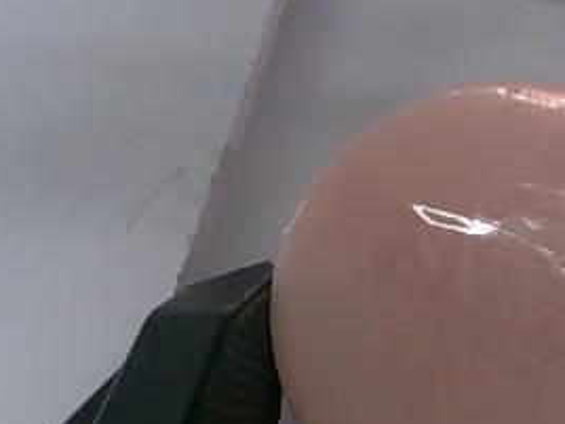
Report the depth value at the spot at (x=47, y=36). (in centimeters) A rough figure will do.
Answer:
Roughly 12 cm.
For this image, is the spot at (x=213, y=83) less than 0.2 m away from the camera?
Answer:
Yes
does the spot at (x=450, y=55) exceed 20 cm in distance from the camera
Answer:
No
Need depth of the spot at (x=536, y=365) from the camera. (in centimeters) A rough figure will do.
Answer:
I'd say 9 cm.
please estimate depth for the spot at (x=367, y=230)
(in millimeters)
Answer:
The depth is 97 mm.
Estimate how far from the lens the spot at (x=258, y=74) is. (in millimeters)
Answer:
It's about 108 mm away.
